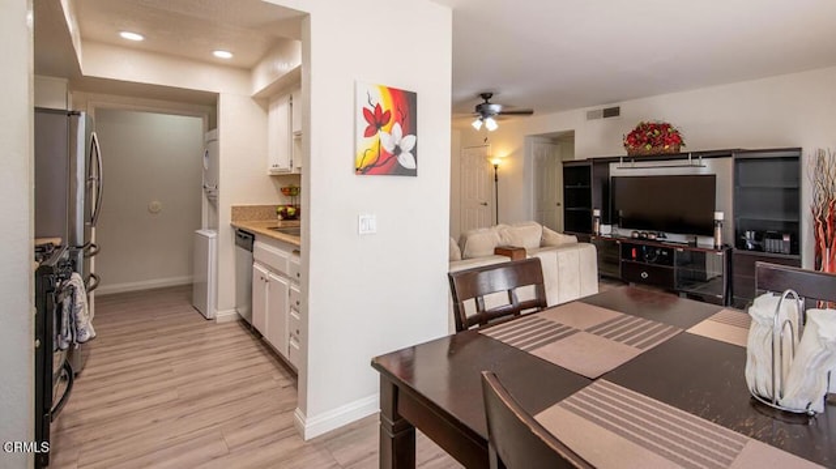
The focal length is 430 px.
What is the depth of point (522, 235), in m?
3.826
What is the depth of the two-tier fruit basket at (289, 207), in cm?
436.7
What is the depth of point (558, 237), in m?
4.156
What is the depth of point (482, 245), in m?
3.434
